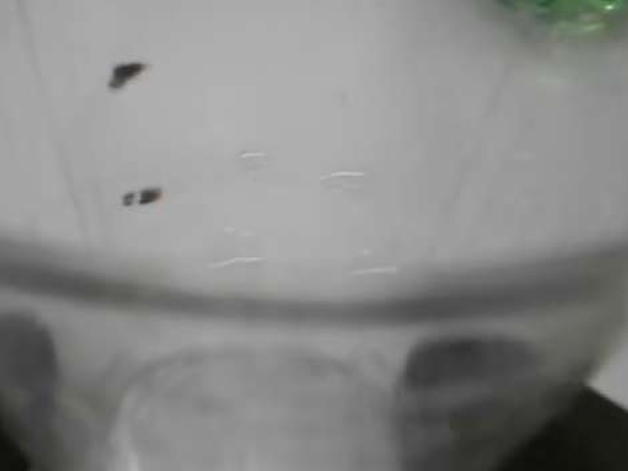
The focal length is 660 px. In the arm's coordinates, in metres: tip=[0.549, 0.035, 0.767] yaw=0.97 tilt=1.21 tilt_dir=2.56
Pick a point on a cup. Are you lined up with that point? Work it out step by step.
Cup: at (235, 181)
Spot straight below the gripper: (234, 394)
Gap right in the picture ≈ 0.002 m
Gap up in the picture ≈ 0.059 m
Picture right, in the arm's axes = (cos(yaw), sin(yaw)) = (cos(0.97), sin(0.97)) = (0.565, 0.825)
Picture up, in the arm's axes = (-sin(yaw), cos(yaw)) = (-0.825, 0.565)
Move = gap right × picture right + gap up × picture up = 0.002 × (0.565, 0.825) + 0.059 × (-0.825, 0.565) = (-0.048, 0.035) m
New position = tip + move = (0.549, 0.035) + (-0.048, 0.035) = (0.501, 0.070) m
Distance to move = √((-0.048)² + 0.035²) = 0.059 m
Lined up (within 0.02 m)? 0.059 ≥ 0.02, so no
